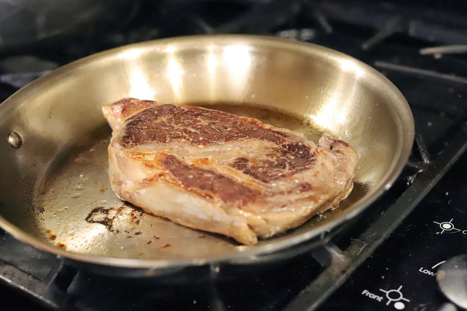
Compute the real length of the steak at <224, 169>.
around 16.0 cm
